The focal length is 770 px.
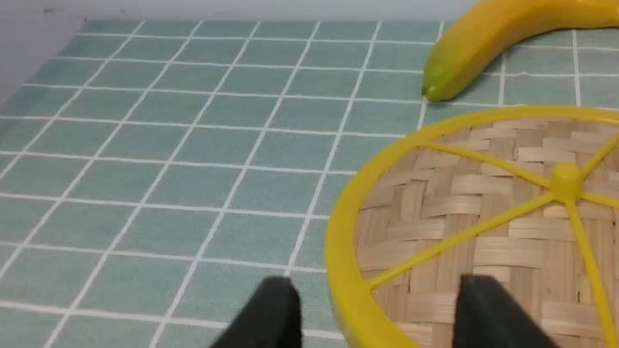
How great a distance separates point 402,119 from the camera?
1.465ft

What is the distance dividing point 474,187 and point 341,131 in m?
0.116

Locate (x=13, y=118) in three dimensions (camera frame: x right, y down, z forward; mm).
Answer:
(-184, -35, 495)

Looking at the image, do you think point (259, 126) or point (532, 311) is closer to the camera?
point (532, 311)

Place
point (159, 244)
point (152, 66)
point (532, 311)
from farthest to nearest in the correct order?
point (152, 66) > point (159, 244) > point (532, 311)

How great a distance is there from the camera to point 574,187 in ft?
1.069

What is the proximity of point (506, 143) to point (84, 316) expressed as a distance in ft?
0.696

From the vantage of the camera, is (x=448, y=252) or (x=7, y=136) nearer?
(x=448, y=252)

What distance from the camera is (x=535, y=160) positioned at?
1.171 ft

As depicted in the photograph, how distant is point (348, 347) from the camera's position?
320 millimetres

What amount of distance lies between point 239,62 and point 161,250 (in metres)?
0.184

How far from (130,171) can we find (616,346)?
0.271m

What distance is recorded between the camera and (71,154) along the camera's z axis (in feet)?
1.495

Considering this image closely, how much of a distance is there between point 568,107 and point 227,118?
0.654 ft

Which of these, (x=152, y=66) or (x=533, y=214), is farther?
(x=152, y=66)

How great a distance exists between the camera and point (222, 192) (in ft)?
1.348

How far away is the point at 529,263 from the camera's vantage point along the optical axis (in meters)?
0.308

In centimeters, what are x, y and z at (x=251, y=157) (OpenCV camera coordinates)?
(-3.2, -0.9, 43.3)

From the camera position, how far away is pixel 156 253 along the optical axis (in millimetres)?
379

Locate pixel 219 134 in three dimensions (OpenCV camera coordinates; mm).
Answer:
(-53, -23, 456)

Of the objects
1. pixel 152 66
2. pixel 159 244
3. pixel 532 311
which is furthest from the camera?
pixel 152 66

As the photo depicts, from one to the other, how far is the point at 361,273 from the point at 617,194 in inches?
4.68

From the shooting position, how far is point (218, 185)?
417 millimetres
